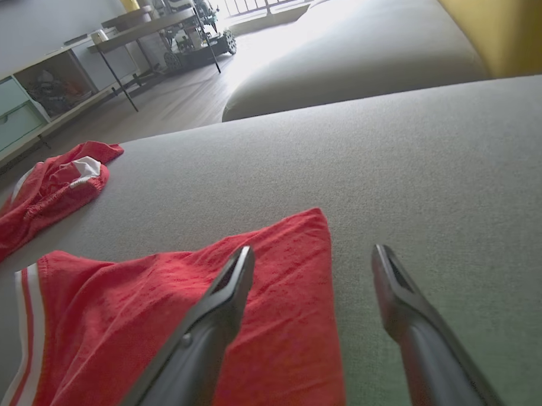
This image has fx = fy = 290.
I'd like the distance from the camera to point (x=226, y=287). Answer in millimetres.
90 mm
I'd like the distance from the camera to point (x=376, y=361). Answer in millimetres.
152 mm
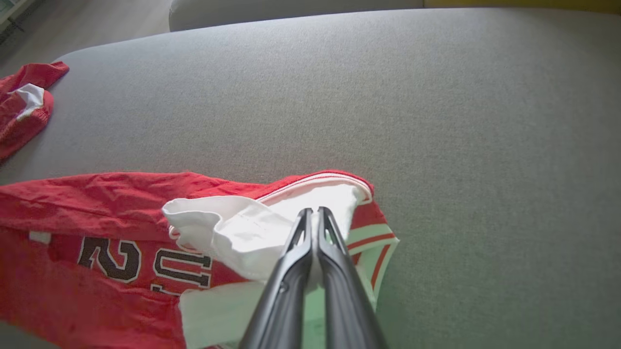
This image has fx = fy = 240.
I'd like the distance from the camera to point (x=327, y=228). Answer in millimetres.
94 mm
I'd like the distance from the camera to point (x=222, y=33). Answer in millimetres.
365 mm
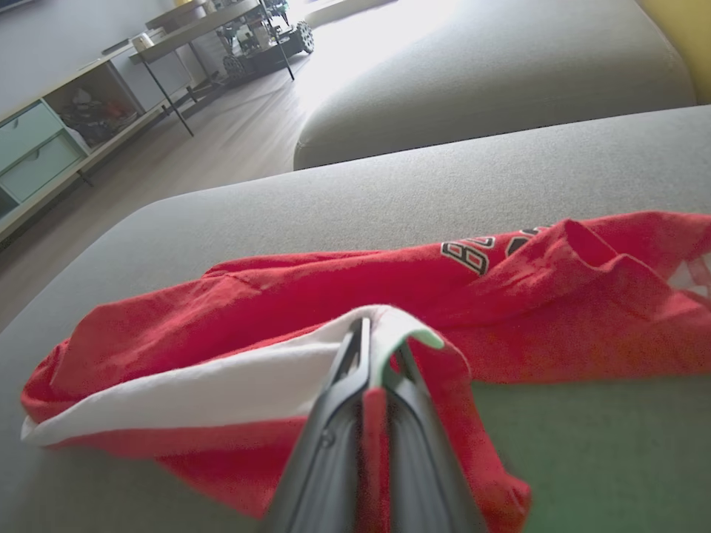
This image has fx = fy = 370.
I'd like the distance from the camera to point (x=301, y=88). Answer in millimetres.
2056 mm
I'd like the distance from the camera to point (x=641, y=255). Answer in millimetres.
164 mm
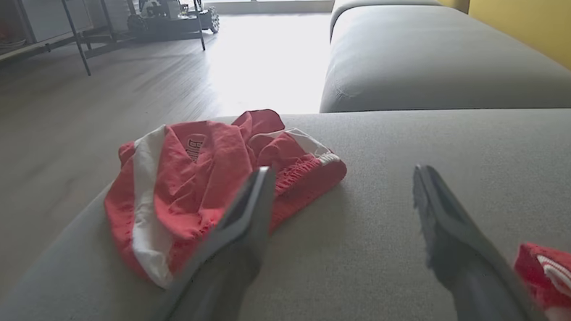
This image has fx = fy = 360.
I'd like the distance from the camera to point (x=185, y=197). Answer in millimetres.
345 mm
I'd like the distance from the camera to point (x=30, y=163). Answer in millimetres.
1292 mm
